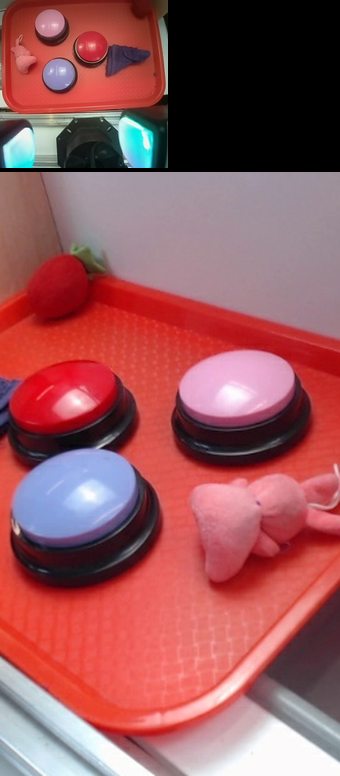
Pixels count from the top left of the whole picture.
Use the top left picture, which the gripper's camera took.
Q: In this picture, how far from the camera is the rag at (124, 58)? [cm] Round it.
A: Approximately 28 centimetres
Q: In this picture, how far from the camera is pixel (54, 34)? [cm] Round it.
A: Approximately 26 centimetres
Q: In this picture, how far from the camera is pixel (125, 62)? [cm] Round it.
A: Approximately 28 centimetres
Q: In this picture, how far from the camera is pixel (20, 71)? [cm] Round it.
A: Approximately 26 centimetres
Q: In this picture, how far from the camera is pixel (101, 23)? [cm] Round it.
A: Approximately 30 centimetres
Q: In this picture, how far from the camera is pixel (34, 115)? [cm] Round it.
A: Approximately 27 centimetres
